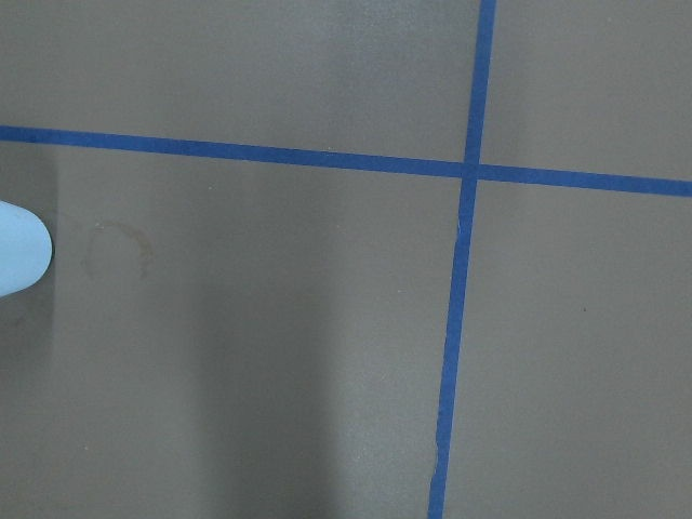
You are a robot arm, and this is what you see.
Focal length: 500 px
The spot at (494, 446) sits 13 inches from the camera.
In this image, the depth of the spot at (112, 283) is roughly 13 inches.
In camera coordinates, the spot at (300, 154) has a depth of 13 inches.
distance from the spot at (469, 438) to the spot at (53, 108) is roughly 14 inches
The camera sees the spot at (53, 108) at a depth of 13 inches.
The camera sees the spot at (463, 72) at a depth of 13 inches.
